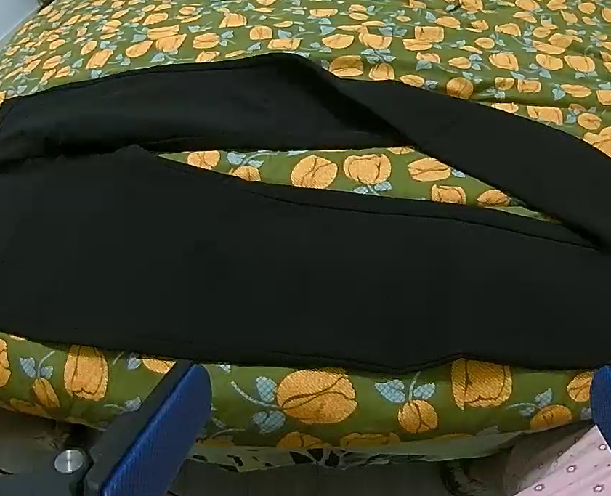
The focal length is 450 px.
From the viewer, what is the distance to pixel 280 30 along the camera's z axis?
1.928 feet

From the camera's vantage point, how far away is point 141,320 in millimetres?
317

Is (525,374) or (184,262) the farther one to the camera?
(184,262)

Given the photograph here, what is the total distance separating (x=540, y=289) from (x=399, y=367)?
5.02 inches

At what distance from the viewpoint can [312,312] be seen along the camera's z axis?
31.1cm

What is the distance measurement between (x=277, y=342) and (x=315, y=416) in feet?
0.183

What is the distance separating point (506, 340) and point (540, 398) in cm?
4.9

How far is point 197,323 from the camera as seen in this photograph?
0.313 meters

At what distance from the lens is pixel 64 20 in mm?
774

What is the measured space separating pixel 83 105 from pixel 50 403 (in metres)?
0.355

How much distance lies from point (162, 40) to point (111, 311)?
1.502 feet

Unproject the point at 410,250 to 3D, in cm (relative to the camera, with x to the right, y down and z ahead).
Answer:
(8.0, 0.2, 33.6)

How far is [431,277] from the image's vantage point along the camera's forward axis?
1.049ft

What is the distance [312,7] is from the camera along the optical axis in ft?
2.164

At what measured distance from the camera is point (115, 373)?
0.297 metres

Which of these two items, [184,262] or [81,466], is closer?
[81,466]

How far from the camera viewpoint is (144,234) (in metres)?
0.364

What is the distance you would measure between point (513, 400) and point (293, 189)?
0.246 m

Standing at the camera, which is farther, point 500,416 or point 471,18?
point 471,18

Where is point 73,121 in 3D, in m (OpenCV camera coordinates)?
(-0.280, -0.141, 0.462)

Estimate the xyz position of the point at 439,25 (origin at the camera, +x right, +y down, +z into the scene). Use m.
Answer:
(0.192, -0.341, 0.602)

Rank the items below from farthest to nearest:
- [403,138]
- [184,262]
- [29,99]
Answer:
1. [29,99]
2. [403,138]
3. [184,262]

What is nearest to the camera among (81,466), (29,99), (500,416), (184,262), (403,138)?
(81,466)
